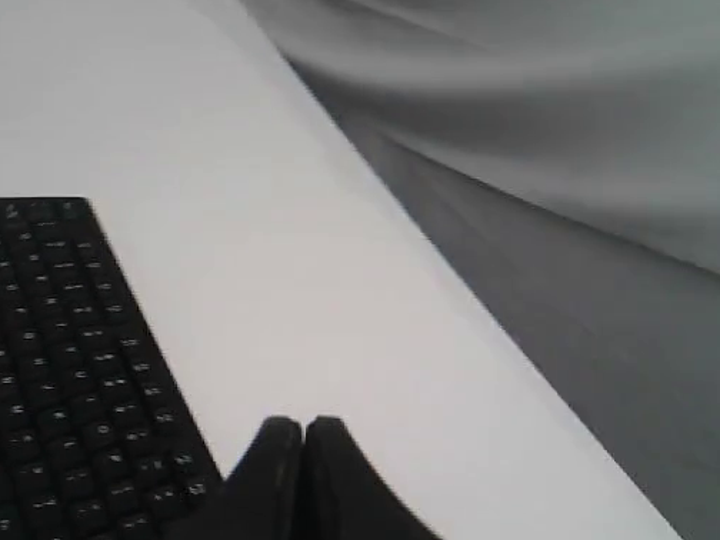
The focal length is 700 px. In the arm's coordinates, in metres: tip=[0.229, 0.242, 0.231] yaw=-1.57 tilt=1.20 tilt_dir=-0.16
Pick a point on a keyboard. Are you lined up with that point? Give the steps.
Keyboard: at (22, 365)
Going straight down, the gripper lands: below the picture
Gap right in the picture ≈ -0.062 m
Gap up in the picture ≈ 0.198 m
Picture right, in the arm's axes = (cos(yaw), sin(yaw)) = (cos(-1.57), sin(-1.57)) = (0.001, -1.000)
Picture up, in the arm's axes = (-sin(yaw), cos(yaw)) = (1.000, 0.001)
Move = gap right · picture right + gap up · picture up = -0.062 · (0.001, -1.000) + 0.198 · (1.000, 0.001) = (0.198, 0.062) m
New position = tip + move = (0.229, 0.242) + (0.198, 0.062) = (0.427, 0.304) m
Length of the move = √(0.198² + 0.062²) = 0.207 m
Lined up (within 0.02 m)? 0.207 ≥ 0.02, so no
